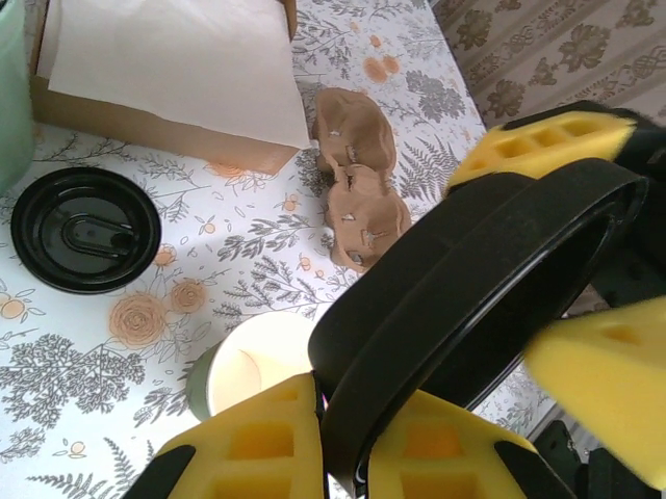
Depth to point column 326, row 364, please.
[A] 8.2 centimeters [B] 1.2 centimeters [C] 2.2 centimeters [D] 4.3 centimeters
[A] 8.2 centimeters

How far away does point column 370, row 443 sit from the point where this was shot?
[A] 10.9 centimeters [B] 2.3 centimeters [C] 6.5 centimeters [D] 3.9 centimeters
[C] 6.5 centimeters

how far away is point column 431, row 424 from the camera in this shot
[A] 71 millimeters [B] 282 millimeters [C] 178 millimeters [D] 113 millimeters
[A] 71 millimeters

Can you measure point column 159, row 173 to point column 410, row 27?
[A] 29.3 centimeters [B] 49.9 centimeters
[B] 49.9 centimeters

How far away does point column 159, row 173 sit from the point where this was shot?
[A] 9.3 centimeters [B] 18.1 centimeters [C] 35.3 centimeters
[C] 35.3 centimeters

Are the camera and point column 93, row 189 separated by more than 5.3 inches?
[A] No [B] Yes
[B] Yes

